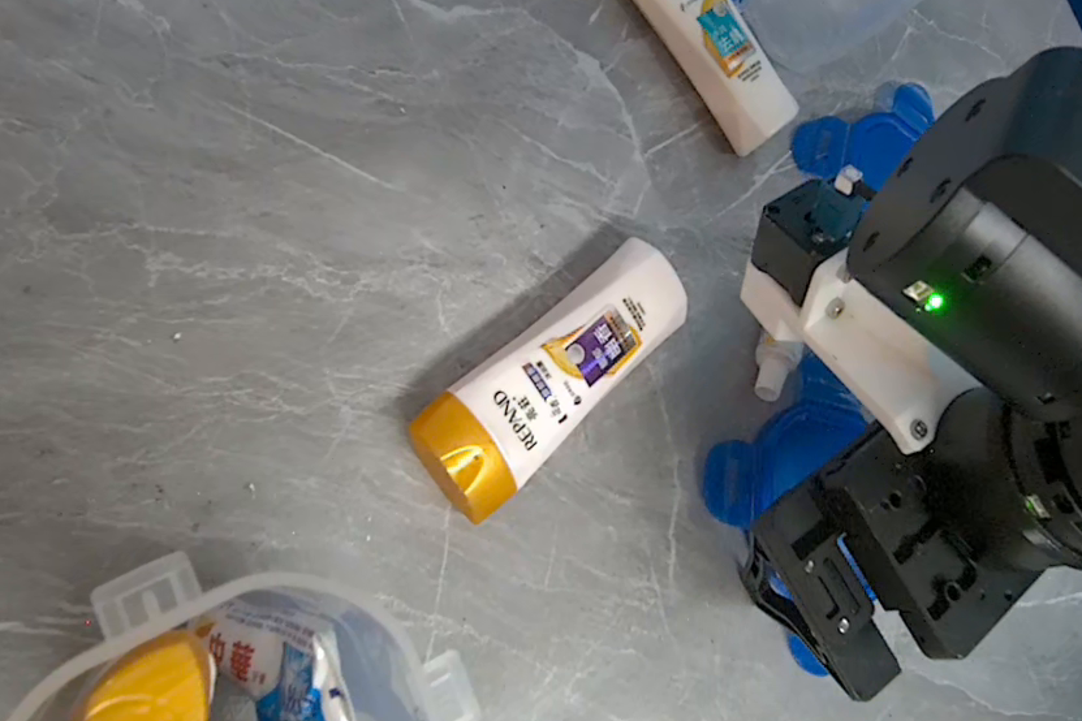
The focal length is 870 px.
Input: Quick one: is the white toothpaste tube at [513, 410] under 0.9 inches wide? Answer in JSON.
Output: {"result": false}
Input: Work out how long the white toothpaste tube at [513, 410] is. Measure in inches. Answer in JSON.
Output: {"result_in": 4.7}
